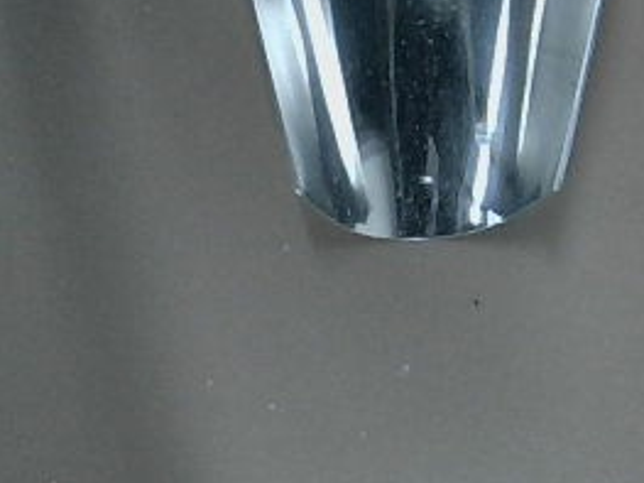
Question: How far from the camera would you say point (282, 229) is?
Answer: 32.1 cm.

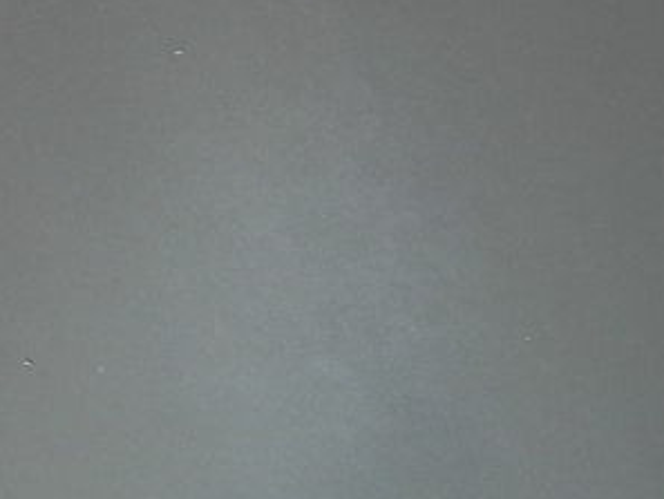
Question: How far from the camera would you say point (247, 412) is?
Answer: 47.4 cm.

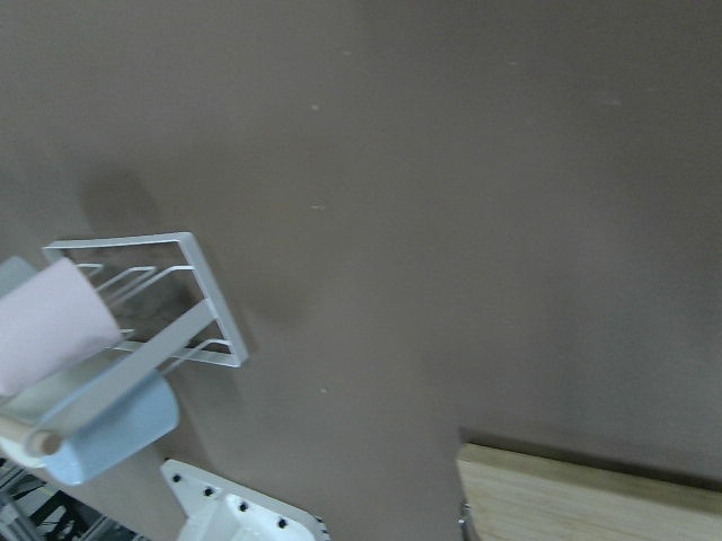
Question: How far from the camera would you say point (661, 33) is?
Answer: 20.7 cm.

